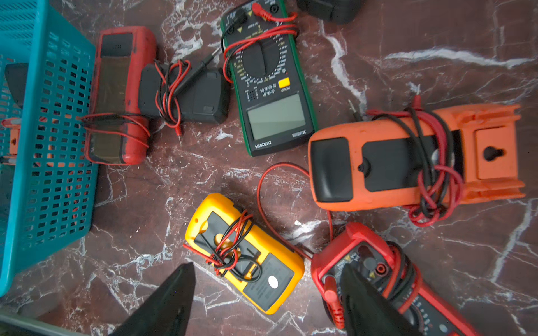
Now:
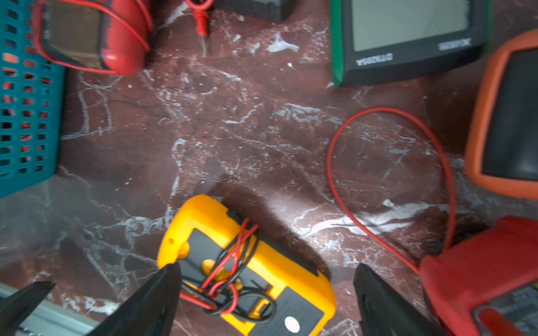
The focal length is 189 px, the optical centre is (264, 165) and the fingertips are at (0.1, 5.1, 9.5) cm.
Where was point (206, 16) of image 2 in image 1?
[179, 126]
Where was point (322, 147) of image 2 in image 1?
[254, 192]
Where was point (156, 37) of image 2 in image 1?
[153, 138]
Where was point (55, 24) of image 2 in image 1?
[97, 143]
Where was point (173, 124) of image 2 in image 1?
[165, 188]
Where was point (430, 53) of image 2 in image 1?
[288, 138]
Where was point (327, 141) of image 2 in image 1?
[256, 188]
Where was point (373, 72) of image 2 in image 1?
[265, 150]
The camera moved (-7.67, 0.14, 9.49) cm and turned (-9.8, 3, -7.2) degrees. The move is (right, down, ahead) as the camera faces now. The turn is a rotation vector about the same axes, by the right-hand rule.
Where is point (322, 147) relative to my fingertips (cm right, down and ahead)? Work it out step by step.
In image 1: (254, 192)
Lens distortion: small
With the camera's turn undone = (254, 192) rotated by (9.8, -3, 7.2) degrees = (243, 158)
Disparity in x = 243 - 322 = -79 px
Pixels from centre = 243 - 264 = -21 px
Depth = (focal length * move right - pixels from centre * move ahead) / disparity = (189 * (-7.67) - (-21) * 9.49) / (-79) = (-1449.63 - (-199.29)) / (-79) = -1250.34 / (-79) = 15.8 cm
Right of the camera = (x - centre x) * depth / focal length = (322 - 264) * 15.8 / 189 = 4.8 cm
Down from the camera = (y - centre y) * depth / focal length = (147 - 165) * 15.8 / 189 = -1.5 cm
From the fingertips = (right, down, depth) - fingertips = (4.8, -1.5, 15.8) - (0.1, 5.1, 9.5) = (4.7, -6.6, 6.3) cm
If I closed now, would that point be between the fingertips? no
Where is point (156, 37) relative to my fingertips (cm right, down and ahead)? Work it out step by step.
In image 1: (153, 138)
Lens distortion: small, but non-square pixels can throw off triangulation
Depth by eye: about 17.9 cm
Right of the camera: about -10.2 cm
Down from the camera: about -11.3 cm
From the fingertips = (right, down, depth) - fingertips = (-10.2, -11.3, 17.9) - (0.1, 5.1, 9.5) = (-10.3, -16.4, 8.4) cm
If I closed now, would that point be between the fingertips? no
